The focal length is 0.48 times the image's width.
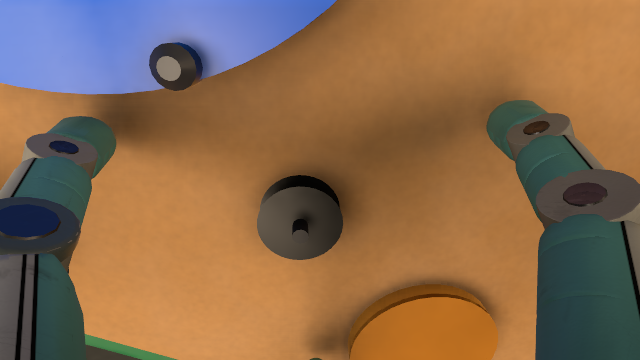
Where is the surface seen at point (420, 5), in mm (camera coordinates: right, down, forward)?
(44, -76, 138)

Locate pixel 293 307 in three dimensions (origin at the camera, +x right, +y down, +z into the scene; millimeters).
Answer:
(-17, 83, 207)

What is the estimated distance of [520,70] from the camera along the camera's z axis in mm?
152

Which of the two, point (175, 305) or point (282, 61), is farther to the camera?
point (175, 305)

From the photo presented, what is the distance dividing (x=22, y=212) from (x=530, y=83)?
7.86 inches

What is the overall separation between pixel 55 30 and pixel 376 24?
4.81 inches

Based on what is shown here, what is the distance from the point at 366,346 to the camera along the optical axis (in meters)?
0.207

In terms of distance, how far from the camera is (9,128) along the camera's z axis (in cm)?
15.0

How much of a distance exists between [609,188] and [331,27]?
0.373 ft

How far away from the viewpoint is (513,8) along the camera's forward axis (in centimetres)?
14.1

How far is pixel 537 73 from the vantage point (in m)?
0.153

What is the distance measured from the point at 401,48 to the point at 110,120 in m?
0.140

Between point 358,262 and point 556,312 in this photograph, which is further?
point 358,262

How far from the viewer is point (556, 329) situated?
0.203 feet

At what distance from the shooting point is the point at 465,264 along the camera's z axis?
0.200 metres

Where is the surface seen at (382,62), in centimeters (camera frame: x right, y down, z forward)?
(2.9, -5.4, 14.7)

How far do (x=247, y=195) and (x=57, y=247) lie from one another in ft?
0.323

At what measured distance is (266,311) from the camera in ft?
0.679

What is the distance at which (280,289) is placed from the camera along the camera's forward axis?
200 millimetres

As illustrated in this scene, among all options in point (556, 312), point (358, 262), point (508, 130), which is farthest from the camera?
point (358, 262)

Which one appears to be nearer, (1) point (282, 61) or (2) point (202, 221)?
(1) point (282, 61)

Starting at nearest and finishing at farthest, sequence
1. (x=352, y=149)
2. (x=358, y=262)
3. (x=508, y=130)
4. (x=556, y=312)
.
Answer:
(x=556, y=312)
(x=508, y=130)
(x=352, y=149)
(x=358, y=262)

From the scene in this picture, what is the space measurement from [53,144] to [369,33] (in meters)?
0.128
